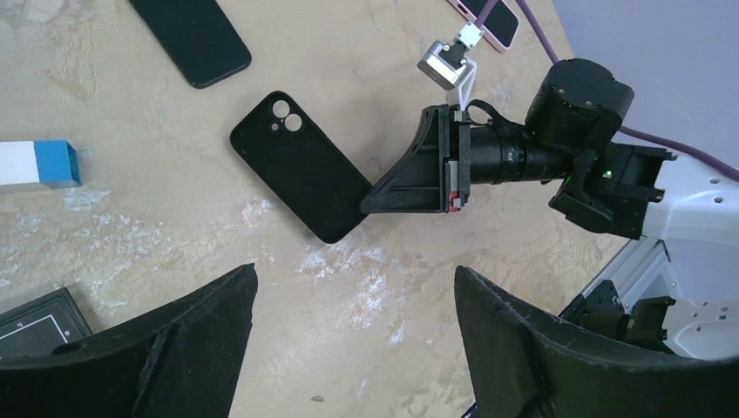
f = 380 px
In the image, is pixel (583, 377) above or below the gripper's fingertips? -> below
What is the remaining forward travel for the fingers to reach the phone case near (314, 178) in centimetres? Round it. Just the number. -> 20
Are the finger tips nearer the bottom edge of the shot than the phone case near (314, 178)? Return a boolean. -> true
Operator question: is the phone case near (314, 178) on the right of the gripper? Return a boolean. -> false
